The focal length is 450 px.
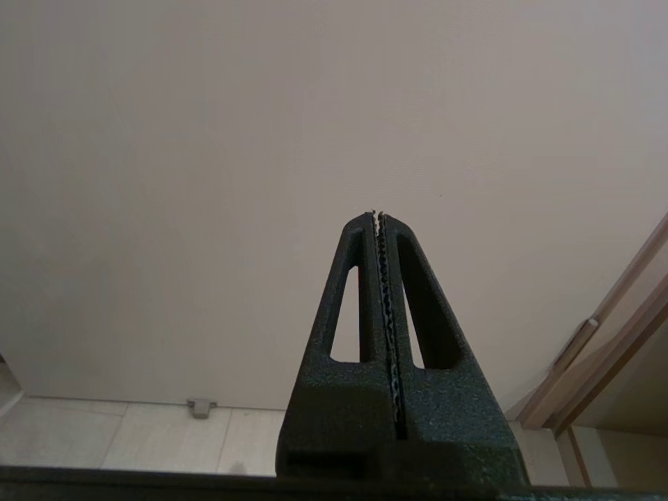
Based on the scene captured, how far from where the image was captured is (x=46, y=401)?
0.843m

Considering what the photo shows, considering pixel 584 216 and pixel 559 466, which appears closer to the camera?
pixel 584 216

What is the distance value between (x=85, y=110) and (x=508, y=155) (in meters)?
0.464

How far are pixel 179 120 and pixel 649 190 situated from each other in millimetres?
553

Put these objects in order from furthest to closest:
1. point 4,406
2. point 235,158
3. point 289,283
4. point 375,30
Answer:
point 4,406, point 289,283, point 235,158, point 375,30

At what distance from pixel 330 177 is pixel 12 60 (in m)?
0.340

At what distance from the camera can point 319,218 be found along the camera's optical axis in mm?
563

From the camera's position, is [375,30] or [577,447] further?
[577,447]

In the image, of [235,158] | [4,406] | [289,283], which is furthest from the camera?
[4,406]

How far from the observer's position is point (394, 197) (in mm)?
543

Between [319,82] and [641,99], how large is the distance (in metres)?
0.334

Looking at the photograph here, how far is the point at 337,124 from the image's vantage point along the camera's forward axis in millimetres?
480

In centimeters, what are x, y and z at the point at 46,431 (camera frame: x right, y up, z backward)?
(-53.0, -33.4, -80.6)

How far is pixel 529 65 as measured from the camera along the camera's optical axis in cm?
43.9

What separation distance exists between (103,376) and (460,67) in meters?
0.764

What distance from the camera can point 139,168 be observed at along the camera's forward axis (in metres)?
0.513

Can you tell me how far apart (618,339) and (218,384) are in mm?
682

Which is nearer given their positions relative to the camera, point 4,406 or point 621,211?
point 621,211

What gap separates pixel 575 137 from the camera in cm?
48.9

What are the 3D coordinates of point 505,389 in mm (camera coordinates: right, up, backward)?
(322, -263, -838)

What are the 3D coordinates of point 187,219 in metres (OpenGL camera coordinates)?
(-0.187, 0.039, -0.563)

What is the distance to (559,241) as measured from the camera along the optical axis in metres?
0.590

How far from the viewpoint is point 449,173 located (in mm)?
520
